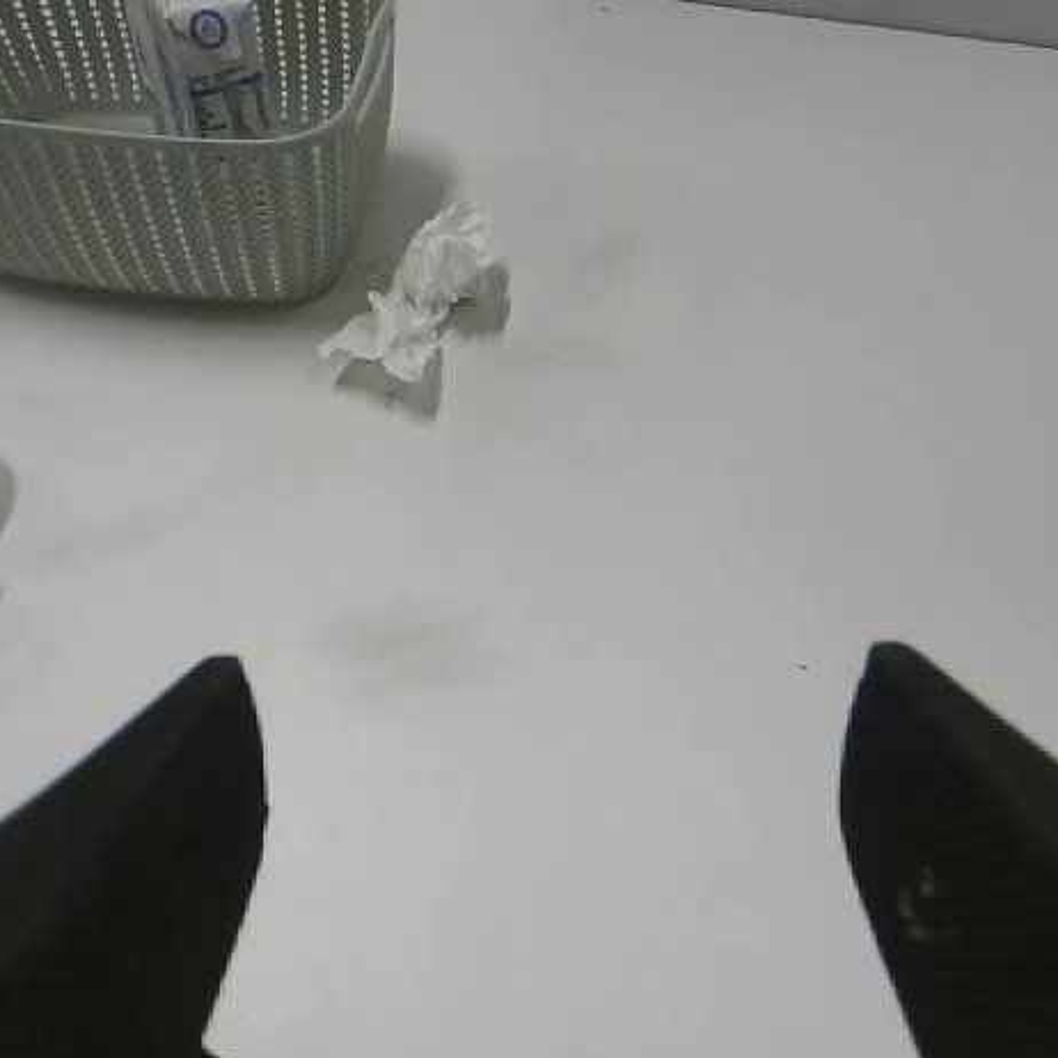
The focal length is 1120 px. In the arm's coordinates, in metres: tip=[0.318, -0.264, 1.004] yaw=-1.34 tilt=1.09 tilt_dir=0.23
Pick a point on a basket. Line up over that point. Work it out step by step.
Basket: at (81, 184)
Where the gripper would land: below the picture
Error right in the picture: about -0.167 m
Error up in the picture: about 0.293 m
Picture right, in the arm's axes = (cos(yaw), sin(yaw)) = (cos(-1.34), sin(-1.34)) = (0.229, -0.973)
Picture up, in the arm's axes = (-sin(yaw), cos(yaw)) = (0.973, 0.229)
Move = error right * picture right + error up * picture up = -0.167 * (0.229, -0.973) + 0.293 * (0.973, 0.229) = (0.247, 0.230) m
New position = tip + move = (0.318, -0.264) + (0.247, 0.230) = (0.565, -0.034) m
Length of the move = sqrt(0.247^2 + 0.230^2) = 0.338 m
Lined up before moving (within 0.02 m)? 0.338 >= 0.02, so no
